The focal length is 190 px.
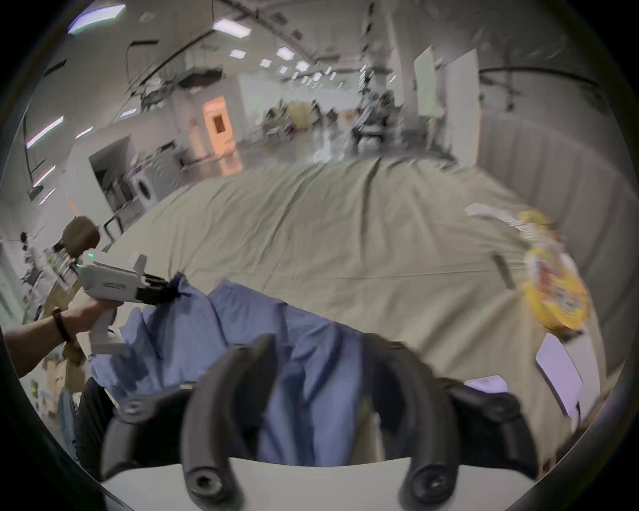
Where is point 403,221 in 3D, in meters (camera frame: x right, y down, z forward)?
(0.199, -0.083, 0.418)

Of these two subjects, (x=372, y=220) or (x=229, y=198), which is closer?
(x=372, y=220)

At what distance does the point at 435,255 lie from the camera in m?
0.325

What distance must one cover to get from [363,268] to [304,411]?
243 millimetres

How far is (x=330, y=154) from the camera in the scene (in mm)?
3014

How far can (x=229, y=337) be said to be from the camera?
0.232 m

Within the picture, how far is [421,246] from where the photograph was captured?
1.146 ft

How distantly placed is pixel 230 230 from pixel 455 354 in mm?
563

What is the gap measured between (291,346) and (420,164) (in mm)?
882

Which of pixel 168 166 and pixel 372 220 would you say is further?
pixel 168 166

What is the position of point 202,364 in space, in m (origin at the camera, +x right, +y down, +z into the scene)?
(-0.163, 0.151, 0.200)

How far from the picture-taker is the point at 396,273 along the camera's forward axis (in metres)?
0.309

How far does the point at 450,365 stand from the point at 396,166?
0.779 metres

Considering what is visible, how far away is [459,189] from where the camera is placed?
51.7 centimetres

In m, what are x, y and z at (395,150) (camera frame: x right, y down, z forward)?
(1.320, -1.822, 2.786)

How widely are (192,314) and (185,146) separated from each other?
8208 mm

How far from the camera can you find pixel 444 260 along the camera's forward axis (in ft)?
1.024

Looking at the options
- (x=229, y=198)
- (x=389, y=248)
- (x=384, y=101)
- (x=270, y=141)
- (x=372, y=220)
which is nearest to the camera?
(x=389, y=248)

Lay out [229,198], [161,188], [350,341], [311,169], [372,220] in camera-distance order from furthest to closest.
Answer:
1. [161,188]
2. [311,169]
3. [229,198]
4. [372,220]
5. [350,341]

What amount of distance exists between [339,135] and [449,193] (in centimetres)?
507.1

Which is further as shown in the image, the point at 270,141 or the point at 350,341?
the point at 270,141

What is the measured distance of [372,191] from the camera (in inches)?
21.67

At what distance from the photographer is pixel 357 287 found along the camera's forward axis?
0.988ft
